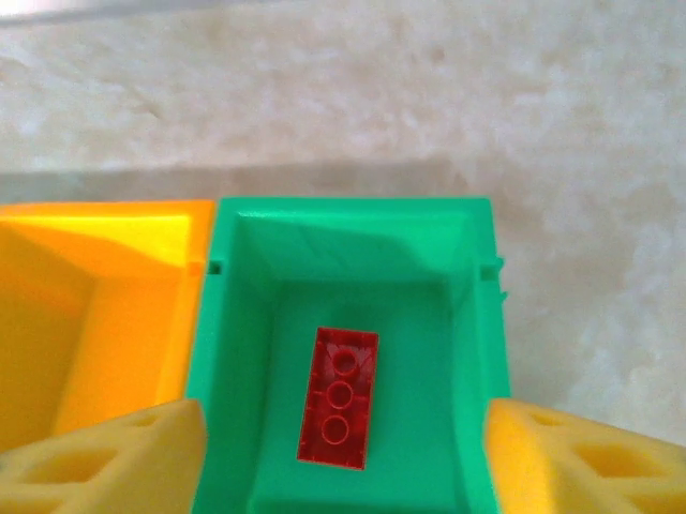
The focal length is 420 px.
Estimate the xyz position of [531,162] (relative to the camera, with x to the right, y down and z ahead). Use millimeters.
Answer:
(122, -64, 272)

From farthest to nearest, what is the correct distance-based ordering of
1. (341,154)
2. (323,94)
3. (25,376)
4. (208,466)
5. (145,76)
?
(145,76), (323,94), (341,154), (25,376), (208,466)

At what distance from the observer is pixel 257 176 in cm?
29.0

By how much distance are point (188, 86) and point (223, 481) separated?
0.289 m

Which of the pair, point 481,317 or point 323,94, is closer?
point 481,317

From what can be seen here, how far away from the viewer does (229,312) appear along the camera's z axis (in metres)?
0.176

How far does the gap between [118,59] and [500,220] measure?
33.4 cm

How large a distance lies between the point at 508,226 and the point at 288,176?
146 millimetres

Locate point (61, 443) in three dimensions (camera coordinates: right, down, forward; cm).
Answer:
(-4.7, 3.1, 7.0)

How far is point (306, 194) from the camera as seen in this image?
0.921ft

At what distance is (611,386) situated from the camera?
0.216 metres

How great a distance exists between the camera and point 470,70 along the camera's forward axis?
1.006 ft

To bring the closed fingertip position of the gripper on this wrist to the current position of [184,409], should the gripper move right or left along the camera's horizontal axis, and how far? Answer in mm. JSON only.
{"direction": "left", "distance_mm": 32}

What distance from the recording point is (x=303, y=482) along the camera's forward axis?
210 millimetres

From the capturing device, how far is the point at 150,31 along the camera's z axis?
0.361 meters

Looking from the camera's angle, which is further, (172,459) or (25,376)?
(25,376)

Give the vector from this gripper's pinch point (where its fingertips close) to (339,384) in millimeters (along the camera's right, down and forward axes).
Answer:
(-3, 25, 114)

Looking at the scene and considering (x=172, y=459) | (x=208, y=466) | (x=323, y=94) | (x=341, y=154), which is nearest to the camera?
(x=172, y=459)

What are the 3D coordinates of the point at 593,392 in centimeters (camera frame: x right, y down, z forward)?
(12.9, 6.8, 21.6)

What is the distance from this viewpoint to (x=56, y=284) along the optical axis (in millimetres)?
235

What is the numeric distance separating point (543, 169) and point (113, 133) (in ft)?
1.023

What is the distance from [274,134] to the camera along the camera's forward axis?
0.993ft

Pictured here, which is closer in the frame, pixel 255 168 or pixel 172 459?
pixel 172 459

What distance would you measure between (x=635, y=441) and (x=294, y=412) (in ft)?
0.582

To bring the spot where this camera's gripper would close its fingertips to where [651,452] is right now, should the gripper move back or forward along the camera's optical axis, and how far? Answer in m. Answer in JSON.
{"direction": "back", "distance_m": 0.026}

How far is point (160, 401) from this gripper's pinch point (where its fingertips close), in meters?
0.098

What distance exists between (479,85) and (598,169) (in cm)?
10.0
